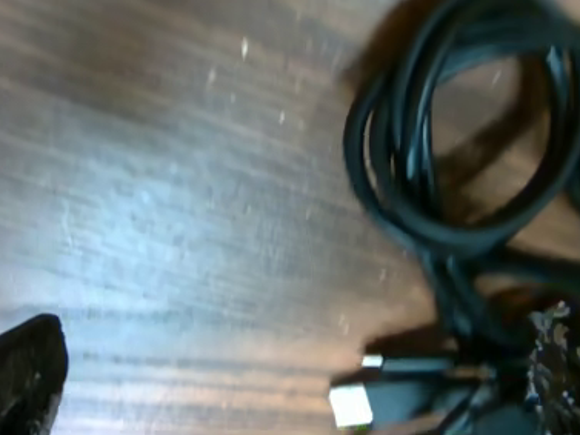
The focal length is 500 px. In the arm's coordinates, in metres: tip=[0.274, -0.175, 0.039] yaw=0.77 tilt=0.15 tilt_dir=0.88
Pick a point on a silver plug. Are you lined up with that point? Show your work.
Silver plug: pixel (351, 400)
Going straight down, the gripper lands at: (276, 212)
Gap right in the picture: about 0.025 m
Gap up in the picture: about -0.076 m
Picture right, in the arm's axes = (cos(yaw), sin(yaw)) = (cos(0.77), sin(0.77)) = (0.718, 0.696)
Picture up, in the arm's axes = (-sin(yaw), cos(yaw)) = (-0.696, 0.718)
Move = gap right * picture right + gap up * picture up = 0.025 * (0.718, 0.696) + (-0.076) * (-0.696, 0.718) = (0.071, -0.037) m
Target = tip + move = (0.274, -0.175) + (0.071, -0.037) = (0.345, -0.212) m
Length of the move = sqrt(0.071^2 + (-0.037)^2) = 0.080 m
Lined up (within 0.02 m)? 0.080 >= 0.02, so no
